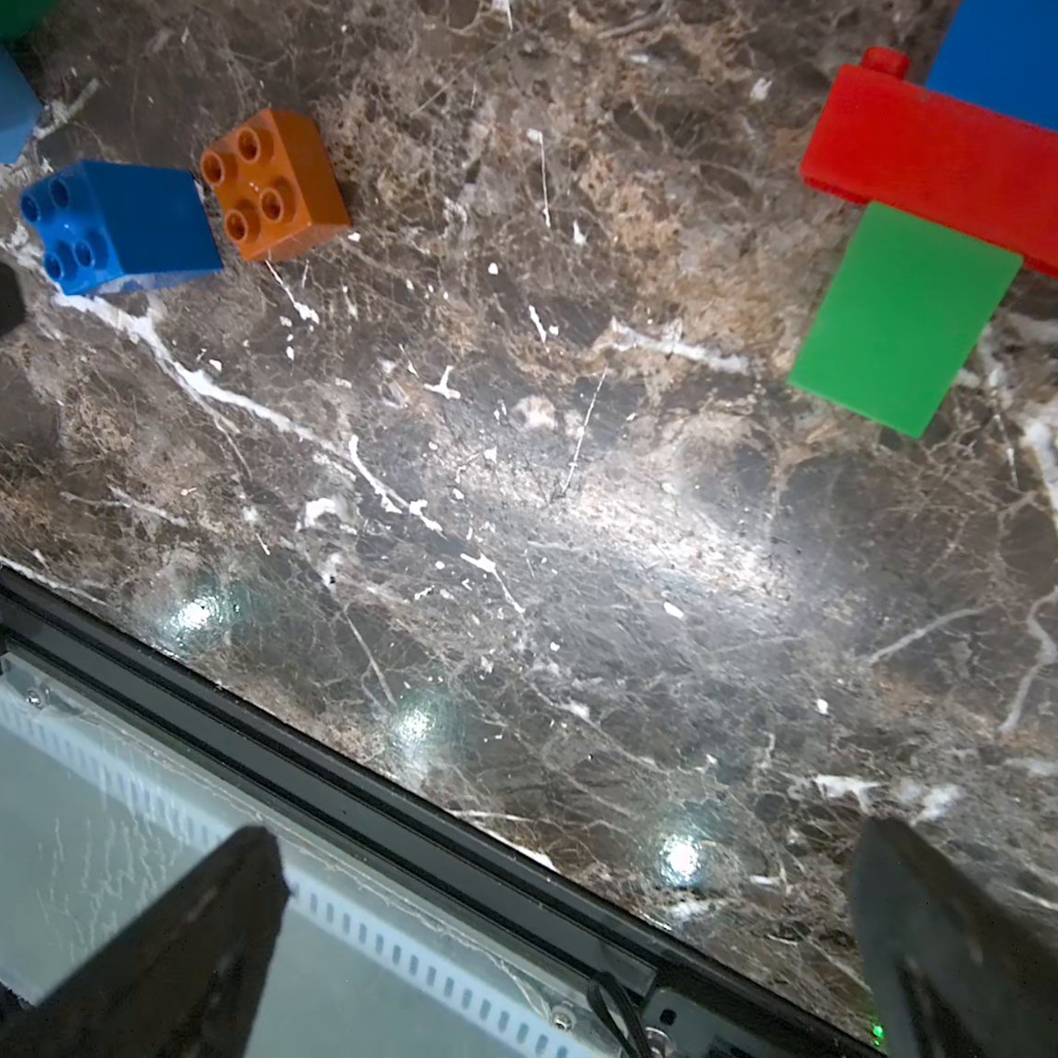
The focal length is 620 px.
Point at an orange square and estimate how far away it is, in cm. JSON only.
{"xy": [264, 167], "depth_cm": 18.6}
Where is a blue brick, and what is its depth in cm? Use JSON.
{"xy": [1045, 44], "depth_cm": 11.2}
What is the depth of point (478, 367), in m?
0.207
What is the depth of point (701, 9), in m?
0.153
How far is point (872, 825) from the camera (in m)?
0.096
